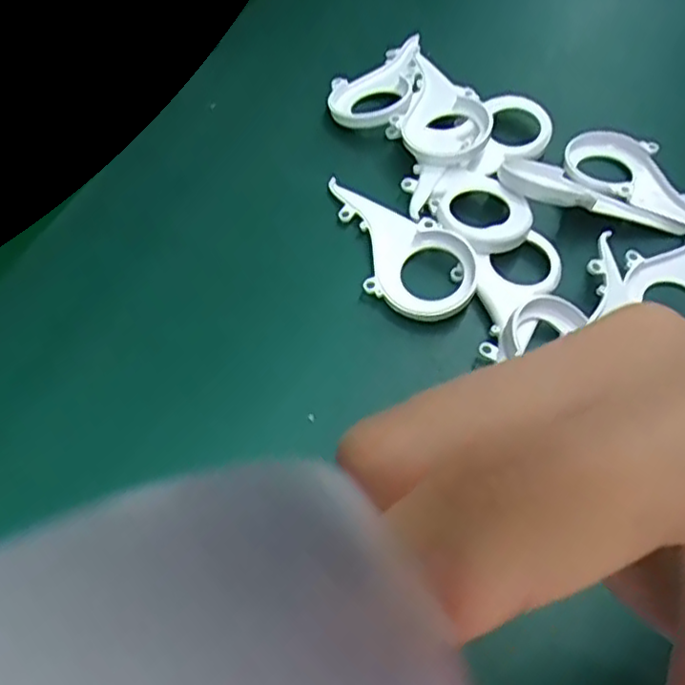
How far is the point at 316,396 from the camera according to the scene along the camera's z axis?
0.284 meters

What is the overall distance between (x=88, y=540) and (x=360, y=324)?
13.9 cm

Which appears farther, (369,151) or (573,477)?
(369,151)

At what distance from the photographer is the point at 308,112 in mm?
378

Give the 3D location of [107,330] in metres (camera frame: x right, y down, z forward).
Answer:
(-0.099, -0.005, 0.290)

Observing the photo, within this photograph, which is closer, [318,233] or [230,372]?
[230,372]

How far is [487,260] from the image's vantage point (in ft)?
1.035

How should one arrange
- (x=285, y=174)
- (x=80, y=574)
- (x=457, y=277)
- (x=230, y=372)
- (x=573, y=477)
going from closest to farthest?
(x=573, y=477) < (x=80, y=574) < (x=230, y=372) < (x=457, y=277) < (x=285, y=174)

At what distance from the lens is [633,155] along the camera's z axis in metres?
0.372

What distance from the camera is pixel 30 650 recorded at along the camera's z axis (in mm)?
239

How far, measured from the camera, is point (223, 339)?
295mm

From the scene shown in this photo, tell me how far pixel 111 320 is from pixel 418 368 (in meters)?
0.133

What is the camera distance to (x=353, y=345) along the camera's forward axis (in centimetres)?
29.7

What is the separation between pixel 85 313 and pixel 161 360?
41mm

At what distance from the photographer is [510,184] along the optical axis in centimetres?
33.3

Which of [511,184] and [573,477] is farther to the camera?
[511,184]

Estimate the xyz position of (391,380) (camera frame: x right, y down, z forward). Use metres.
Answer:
(0.021, 0.016, 0.289)

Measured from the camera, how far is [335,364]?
0.958 ft

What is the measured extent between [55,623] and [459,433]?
0.676 ft

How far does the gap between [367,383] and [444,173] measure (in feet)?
0.397

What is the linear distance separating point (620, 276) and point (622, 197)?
5.4 cm

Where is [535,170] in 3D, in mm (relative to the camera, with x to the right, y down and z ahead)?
(101, -90, 358)

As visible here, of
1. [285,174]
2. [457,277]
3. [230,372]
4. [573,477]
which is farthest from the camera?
[285,174]
